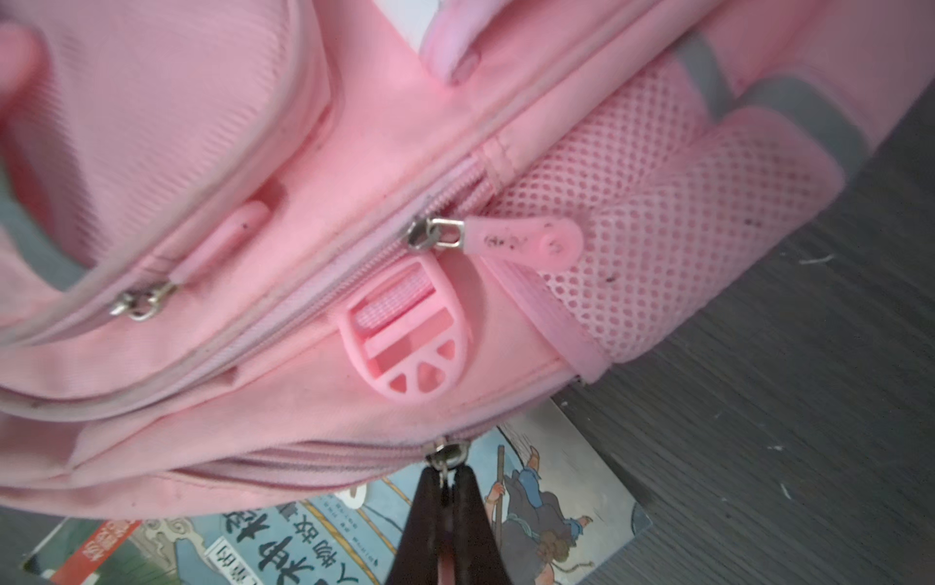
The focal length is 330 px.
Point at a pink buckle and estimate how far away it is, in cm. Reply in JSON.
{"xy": [404, 344], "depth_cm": 8.5}
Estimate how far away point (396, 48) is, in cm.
7.5
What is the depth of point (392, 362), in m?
0.09
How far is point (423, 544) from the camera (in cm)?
6.4
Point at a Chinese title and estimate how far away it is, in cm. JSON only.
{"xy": [283, 554], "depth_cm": 15.4}
